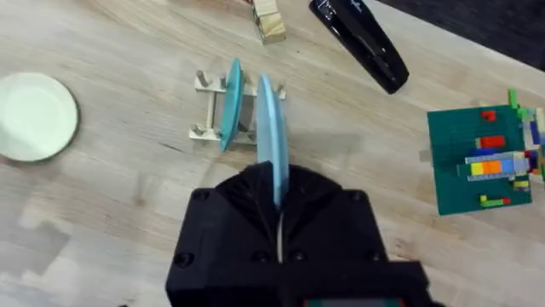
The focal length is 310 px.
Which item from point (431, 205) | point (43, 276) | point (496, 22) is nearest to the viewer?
point (43, 276)

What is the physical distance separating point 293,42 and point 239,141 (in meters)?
0.169

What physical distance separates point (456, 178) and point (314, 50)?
0.970 ft

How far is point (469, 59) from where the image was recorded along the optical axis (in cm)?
49.8

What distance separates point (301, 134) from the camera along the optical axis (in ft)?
1.497

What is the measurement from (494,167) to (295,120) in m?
0.275

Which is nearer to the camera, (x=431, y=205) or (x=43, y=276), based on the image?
(x=43, y=276)

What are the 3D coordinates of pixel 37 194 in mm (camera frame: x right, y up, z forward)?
(-312, -60, 405)

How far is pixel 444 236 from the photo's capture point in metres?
0.480

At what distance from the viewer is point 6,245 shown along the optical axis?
0.398m

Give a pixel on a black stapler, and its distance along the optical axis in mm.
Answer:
[362, 38], 438 mm

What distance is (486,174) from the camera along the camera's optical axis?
1.370ft

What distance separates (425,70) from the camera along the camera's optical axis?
0.487 metres

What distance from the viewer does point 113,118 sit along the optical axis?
0.422m

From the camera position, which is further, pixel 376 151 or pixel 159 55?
pixel 376 151

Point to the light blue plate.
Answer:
[272,128]

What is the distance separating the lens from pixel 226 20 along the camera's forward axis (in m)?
0.449

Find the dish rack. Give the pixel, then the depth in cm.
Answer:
(213,107), 43.3 cm

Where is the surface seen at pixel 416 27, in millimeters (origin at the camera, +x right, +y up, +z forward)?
(220, 190, 488)

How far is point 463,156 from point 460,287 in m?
0.203
